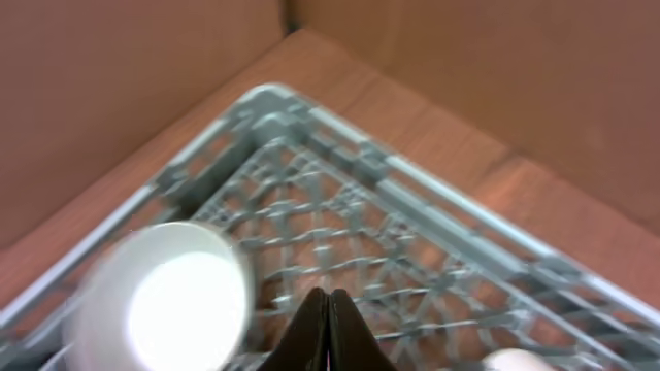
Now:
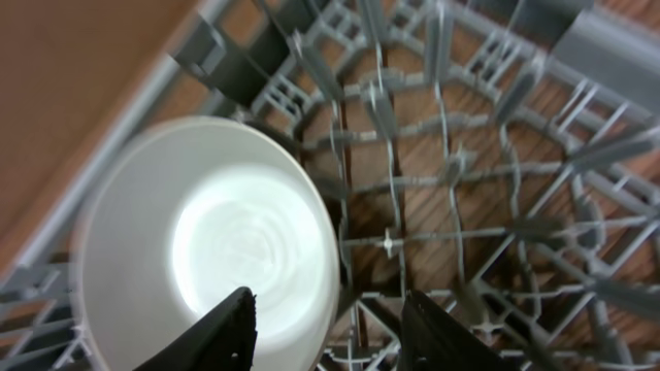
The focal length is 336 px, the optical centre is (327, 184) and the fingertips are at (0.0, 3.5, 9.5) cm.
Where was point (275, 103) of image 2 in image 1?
[205, 219]
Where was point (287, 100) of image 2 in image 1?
[215, 217]
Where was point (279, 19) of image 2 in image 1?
[216, 167]
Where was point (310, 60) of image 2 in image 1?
[235, 192]
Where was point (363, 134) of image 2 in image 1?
[272, 239]
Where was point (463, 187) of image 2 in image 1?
[334, 273]
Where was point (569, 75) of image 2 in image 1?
[385, 207]
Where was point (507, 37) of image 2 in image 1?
[352, 185]
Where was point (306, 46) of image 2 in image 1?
[233, 183]
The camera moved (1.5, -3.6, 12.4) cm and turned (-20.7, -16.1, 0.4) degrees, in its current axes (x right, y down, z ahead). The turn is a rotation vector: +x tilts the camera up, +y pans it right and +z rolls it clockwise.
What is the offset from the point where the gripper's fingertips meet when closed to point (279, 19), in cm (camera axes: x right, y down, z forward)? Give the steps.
In image 1: (216, 167)
Lens distortion: small
Corrected for the turn = (216, 167) rotated by (20.7, 16.1, -0.4) degrees = (310, 41)
Shift in x = 310 − 279 = 31 px
Pixels from centre = 310 − 327 = -17 px
Depth = (focal length × move right − pixels from centre × move ahead) ÷ shift = (336 × 1.5 − (-17) × 12.4) ÷ 31 = (504 − (-210.8)) ÷ 31 = 714.8 ÷ 31 = 23.1 cm
Right of the camera ≈ -3.3 cm
Down from the camera ≈ -11.5 cm
Offset = (right, down, depth) − fingertips = (-3.3, -11.5, 23.1) − (0.0, 3.5, 9.5) = (-3.3, -15.0, 13.6) cm
Between the fingers? no
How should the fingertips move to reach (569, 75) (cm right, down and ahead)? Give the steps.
In image 1: (385, 207)
Lens distortion: small
Corrected for the turn = (385, 207) rotated by (20.7, 16.1, -0.4) degrees = (496, 77)
Shift in x = 496 − 569 = -73 px
Pixels from centre = 496 − 327 = 169 px
Depth = (focal length × move right − pixels from centre × move ahead) ÷ shift = (336 × 1.5 − 169 × 12.4) ÷ (-73) = (504 − 2095.6) ÷ (-73) = -1591.6 ÷ (-73) = 21.8 cm
Right of the camera ≈ 16.0 cm
Down from the camera ≈ -7.2 cm
Offset = (right, down, depth) − fingertips = (16.0, -7.2, 21.8) − (0.0, 3.5, 9.5) = (16.0, -10.7, 12.3) cm
Between the fingers? no
